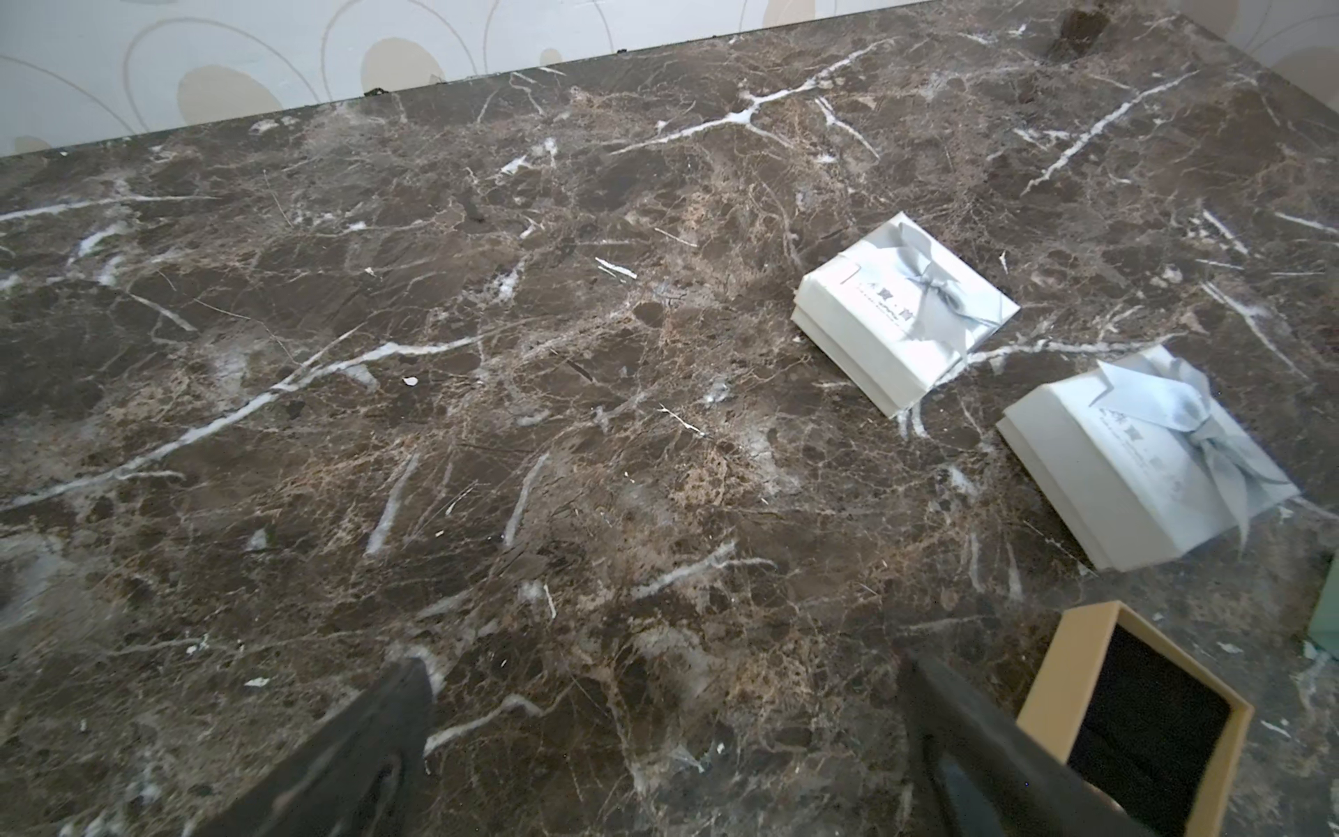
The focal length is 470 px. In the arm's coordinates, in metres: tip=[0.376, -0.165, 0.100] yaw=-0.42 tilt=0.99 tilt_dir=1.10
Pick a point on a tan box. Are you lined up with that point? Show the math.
Tan box: at (1073, 653)
Where the gripper would land, going straight down: (645, 689)
Offset right in the picture ≈ 0.162 m
Offset up in the picture ≈ 0.011 m
Picture right, in the arm's axes = (cos(yaw), sin(yaw)) = (cos(-0.42), sin(-0.42)) = (0.913, -0.408)
Picture up, in the arm's axes = (-sin(yaw), cos(yaw)) = (0.408, 0.913)
Move = offset right * picture right + offset up * picture up = 0.162 * (0.913, -0.408) + 0.011 * (0.408, 0.913) = (0.152, -0.056) m
Target = tip + move = (0.376, -0.165) + (0.152, -0.056) = (0.528, -0.221) m
Length of the move = sqrt(0.152^2 + (-0.056)^2) = 0.162 m
Lined up (within 0.02 m)? 0.162 >= 0.02, so no
